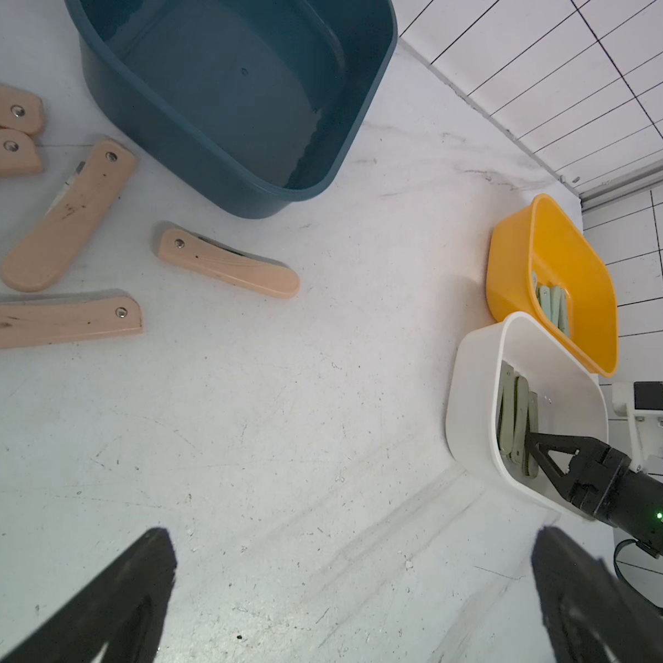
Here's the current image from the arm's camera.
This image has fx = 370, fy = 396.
I need the image direction: is the yellow box at (x=509, y=269) up or down from the white box at (x=475, y=401) in this shot? Answer: up
Assuming the yellow box at (x=509, y=269) stays put, should the blue box at (x=138, y=85) be carried down or up in the picture to reach it? Answer: down
To reach the yellow box at (x=509, y=269), does the peach knives need to go left or right, judging by the image? Answer: right
